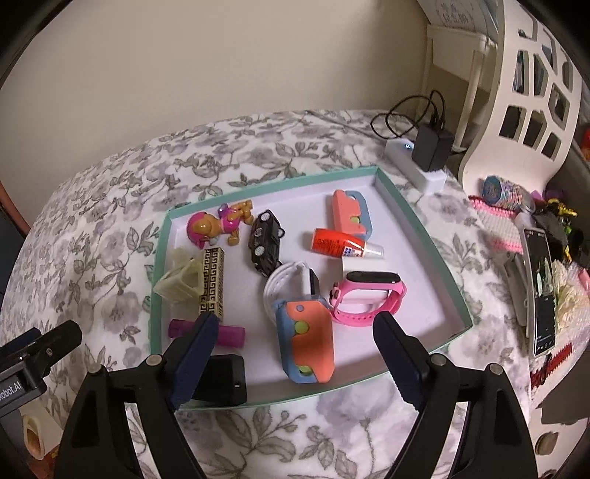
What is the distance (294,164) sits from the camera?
33.2cm

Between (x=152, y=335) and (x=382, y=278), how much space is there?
21.2cm

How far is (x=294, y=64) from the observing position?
39.1cm

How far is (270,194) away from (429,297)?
22.1 cm

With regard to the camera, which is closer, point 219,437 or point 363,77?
point 219,437

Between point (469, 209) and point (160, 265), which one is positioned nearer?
point (160, 265)

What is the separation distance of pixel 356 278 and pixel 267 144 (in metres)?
0.315

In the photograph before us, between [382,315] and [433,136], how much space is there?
26.2 cm

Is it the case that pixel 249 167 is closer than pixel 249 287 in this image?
No

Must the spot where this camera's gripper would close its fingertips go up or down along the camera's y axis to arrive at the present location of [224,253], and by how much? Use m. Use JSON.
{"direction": "up", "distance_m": 0.036}

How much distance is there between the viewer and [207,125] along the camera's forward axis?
0.467 meters

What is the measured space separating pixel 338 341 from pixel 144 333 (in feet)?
0.682

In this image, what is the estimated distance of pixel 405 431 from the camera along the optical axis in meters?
0.132

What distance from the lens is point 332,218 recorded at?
0.266m

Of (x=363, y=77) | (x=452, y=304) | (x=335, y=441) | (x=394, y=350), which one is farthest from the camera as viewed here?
(x=363, y=77)

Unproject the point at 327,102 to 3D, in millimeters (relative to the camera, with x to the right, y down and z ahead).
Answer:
(83, -372, 467)

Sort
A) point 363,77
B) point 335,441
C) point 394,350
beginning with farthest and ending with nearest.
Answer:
point 363,77, point 335,441, point 394,350

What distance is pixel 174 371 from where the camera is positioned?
0.063 m

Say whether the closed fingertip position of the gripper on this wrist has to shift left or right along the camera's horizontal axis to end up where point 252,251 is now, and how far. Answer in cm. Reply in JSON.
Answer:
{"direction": "left", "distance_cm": 4.1}

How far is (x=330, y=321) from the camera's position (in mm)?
157

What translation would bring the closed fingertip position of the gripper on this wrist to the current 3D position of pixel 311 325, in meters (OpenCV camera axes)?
(0.011, 0.015, 0.026)

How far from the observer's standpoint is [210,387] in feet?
0.454

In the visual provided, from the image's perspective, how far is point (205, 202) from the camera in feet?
0.863

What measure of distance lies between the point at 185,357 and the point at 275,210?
22.8 cm

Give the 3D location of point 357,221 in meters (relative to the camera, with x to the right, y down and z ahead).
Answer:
(0.069, -0.034, 0.237)

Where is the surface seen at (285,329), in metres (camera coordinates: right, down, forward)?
(-0.006, 0.055, 0.157)

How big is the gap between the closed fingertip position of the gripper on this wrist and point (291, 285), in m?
0.081
